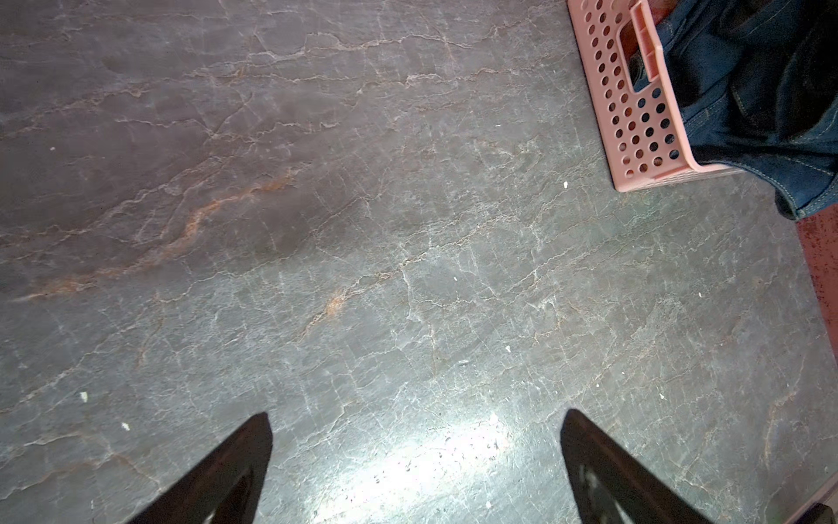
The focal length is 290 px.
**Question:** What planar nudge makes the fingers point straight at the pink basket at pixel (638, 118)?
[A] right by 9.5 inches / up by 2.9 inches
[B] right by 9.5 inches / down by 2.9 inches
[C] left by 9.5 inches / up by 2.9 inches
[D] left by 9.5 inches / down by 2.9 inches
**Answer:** [A]

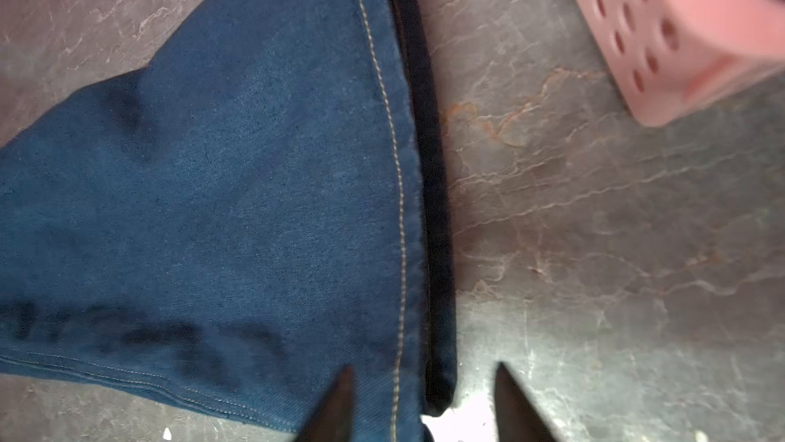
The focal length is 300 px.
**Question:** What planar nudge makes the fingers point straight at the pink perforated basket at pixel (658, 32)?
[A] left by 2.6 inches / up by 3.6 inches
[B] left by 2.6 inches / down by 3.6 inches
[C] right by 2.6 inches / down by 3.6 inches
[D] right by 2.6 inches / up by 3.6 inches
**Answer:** [D]

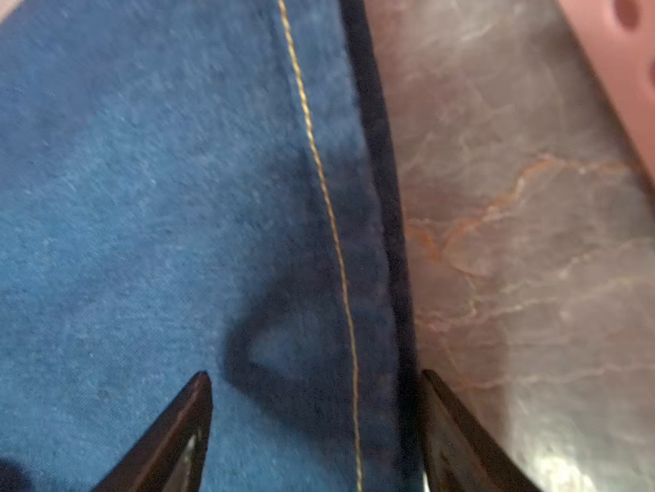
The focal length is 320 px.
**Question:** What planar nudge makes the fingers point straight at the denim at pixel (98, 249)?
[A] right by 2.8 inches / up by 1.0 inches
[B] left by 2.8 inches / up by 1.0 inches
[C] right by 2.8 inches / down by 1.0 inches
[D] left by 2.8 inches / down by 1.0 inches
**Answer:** [B]

